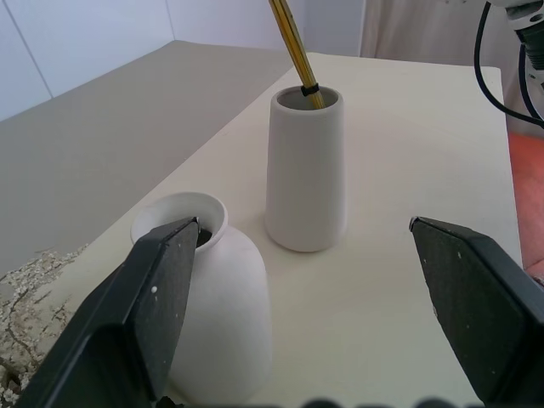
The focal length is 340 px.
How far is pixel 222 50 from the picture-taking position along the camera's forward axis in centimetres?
82.5

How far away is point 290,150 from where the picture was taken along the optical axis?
0.836ft

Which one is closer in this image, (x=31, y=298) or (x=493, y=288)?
(x=493, y=288)

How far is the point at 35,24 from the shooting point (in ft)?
1.92

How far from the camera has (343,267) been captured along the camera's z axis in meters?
0.30

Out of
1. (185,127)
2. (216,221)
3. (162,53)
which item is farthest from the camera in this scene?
(162,53)

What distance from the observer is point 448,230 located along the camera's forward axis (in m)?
0.08

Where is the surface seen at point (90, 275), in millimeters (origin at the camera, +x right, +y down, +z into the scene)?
(-170, 66, 311)

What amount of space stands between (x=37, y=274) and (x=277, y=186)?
17.7cm

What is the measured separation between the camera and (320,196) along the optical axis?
0.922ft

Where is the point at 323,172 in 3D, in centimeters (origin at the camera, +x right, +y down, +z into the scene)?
(4.1, -2.6, 27.0)

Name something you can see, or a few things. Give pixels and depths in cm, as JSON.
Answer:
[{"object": "stalks", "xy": [295, 47], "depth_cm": 21.0}]

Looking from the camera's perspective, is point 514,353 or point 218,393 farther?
point 218,393

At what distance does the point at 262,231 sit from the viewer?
0.34 metres

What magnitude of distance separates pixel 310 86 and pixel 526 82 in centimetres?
29.1

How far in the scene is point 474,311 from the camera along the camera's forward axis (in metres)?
0.07

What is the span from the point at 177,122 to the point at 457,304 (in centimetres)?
52.5

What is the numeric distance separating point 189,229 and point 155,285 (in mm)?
29
